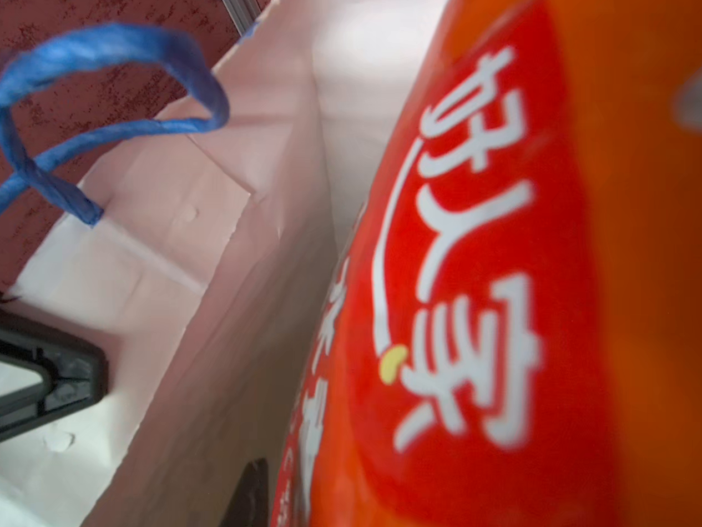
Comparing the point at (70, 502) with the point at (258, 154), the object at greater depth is the point at (258, 154).
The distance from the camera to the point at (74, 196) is 93 millimetres.
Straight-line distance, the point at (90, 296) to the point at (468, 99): 106 millimetres.
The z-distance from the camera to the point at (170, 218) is 116 millimetres.
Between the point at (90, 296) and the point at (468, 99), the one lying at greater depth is the point at (90, 296).
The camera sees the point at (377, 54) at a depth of 131 millimetres.
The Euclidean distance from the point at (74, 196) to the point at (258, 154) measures 63 millimetres.
